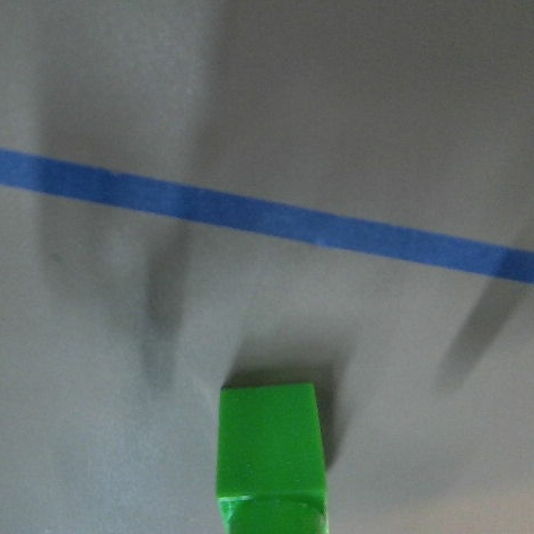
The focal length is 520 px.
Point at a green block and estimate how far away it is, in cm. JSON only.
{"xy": [272, 476], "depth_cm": 14.7}
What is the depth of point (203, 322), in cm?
15.4
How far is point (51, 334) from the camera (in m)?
0.16
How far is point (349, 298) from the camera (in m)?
0.15
